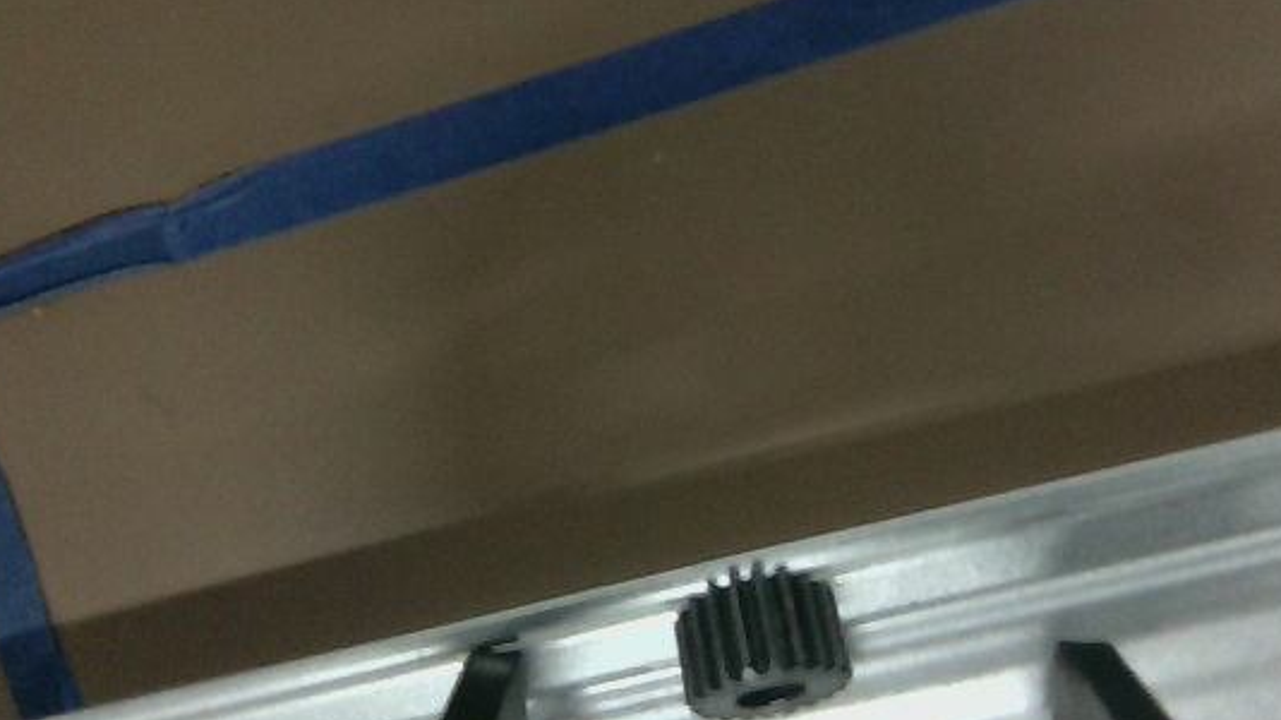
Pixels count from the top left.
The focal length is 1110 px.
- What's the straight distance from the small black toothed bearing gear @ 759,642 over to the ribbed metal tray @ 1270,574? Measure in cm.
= 6.9
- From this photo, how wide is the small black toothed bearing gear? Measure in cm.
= 2.1
